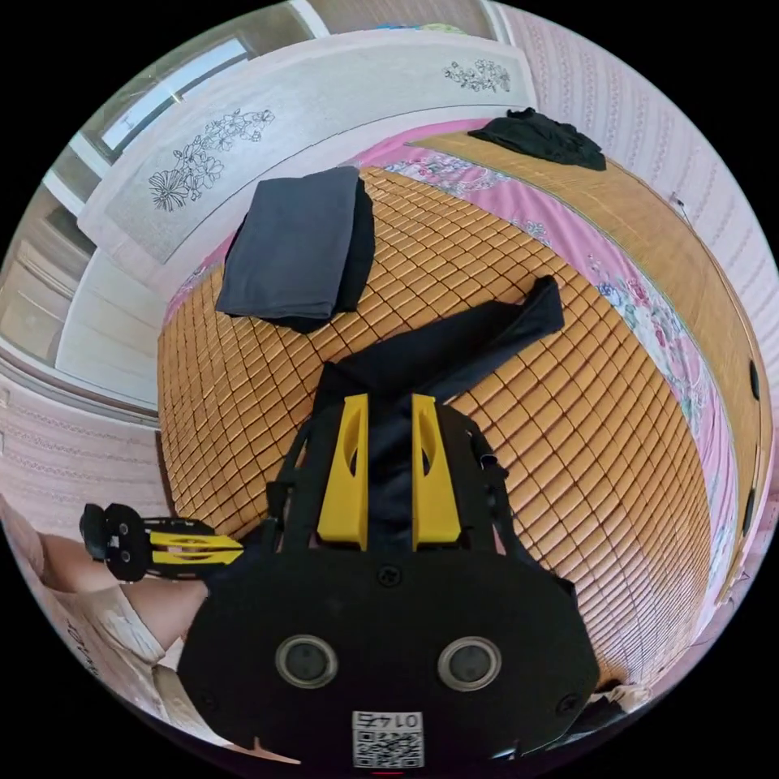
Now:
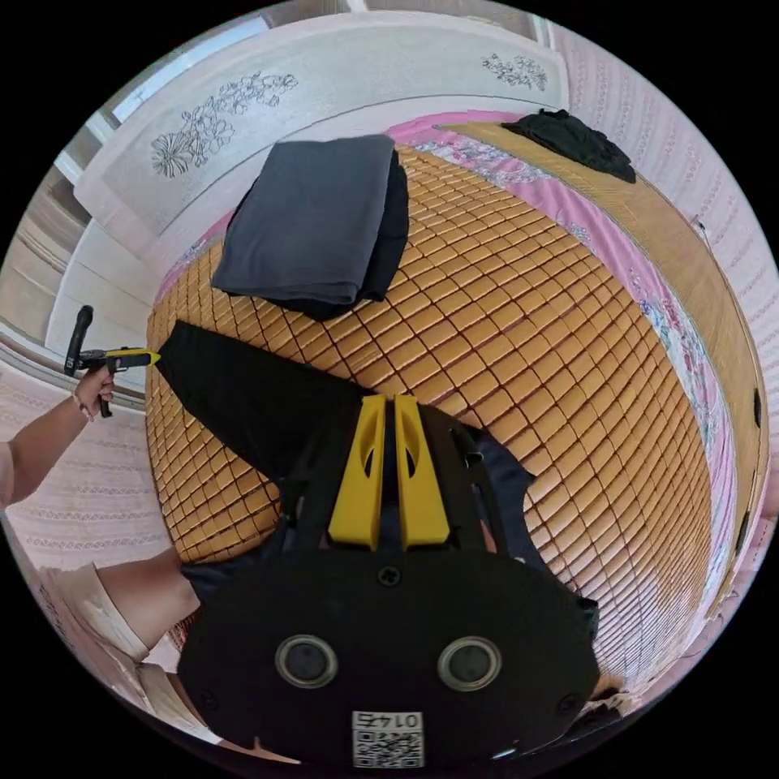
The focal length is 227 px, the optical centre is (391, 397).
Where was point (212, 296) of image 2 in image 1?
[215, 318]
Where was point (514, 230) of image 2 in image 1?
[468, 237]
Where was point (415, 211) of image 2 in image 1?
[382, 231]
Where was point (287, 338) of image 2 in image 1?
[279, 350]
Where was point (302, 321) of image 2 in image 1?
[291, 335]
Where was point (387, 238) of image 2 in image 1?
[355, 260]
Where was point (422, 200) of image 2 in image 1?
[388, 220]
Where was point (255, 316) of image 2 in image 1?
[253, 333]
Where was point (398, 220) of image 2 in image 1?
[364, 242]
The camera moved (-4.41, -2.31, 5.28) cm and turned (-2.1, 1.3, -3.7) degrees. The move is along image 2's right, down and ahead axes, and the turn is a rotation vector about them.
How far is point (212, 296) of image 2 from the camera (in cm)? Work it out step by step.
In image 1: (215, 318)
Lens distortion: too large to triangulate
Depth by eye ≈ 34.3 cm
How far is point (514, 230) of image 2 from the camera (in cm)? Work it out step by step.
In image 1: (468, 237)
Lens distortion: too large to triangulate
Depth by eye ≈ 26.6 cm
